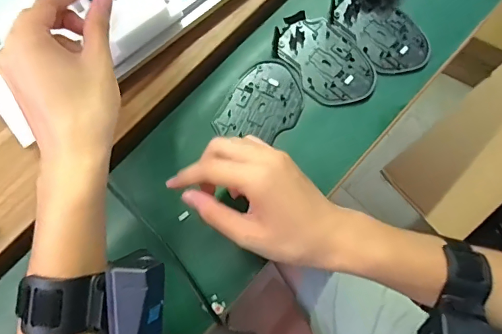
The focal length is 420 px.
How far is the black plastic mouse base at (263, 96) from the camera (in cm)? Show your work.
Opposite edges: (219, 110), (302, 110)
Physical span ≈ 8.7 cm
Span in the image = 302 - 219 = 83 px
Depth = focal length * physical span / span in the image = 420 * 8.7 / 83 = 44.0 cm
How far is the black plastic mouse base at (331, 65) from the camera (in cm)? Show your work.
Opposite edges: (292, 15), (360, 102)
Physical span ≈ 11.9 cm
Span in the image = sqrt((360 - 292)^2 + (102 - 15)^2) = 110 px
Depth = focal length * physical span / span in the image = 420 * 11.9 / 110 = 45.4 cm
